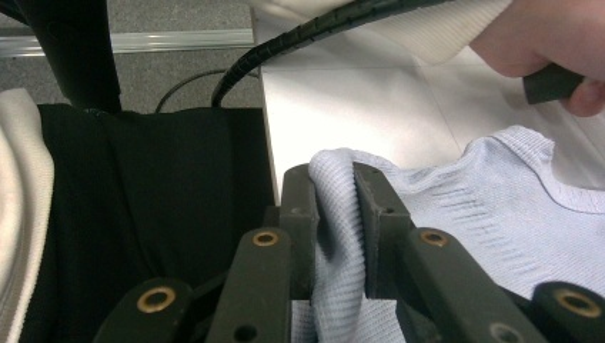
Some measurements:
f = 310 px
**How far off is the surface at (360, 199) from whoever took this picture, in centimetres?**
9.1

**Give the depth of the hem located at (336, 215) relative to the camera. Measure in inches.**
3.6

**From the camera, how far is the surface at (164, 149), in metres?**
0.239

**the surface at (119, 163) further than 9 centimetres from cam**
yes

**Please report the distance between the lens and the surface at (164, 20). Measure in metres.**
1.174

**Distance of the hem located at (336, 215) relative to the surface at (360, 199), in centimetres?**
0.8

